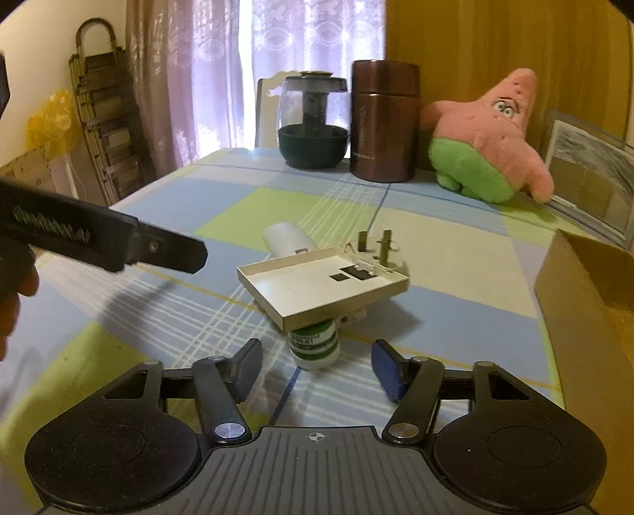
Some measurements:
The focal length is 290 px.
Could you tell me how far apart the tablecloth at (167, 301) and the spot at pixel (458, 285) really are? 24.9 centimeters
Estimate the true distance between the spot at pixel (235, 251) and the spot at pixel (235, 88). 146.3 centimeters
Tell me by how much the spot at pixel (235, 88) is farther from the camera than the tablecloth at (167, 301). 109.4 centimeters
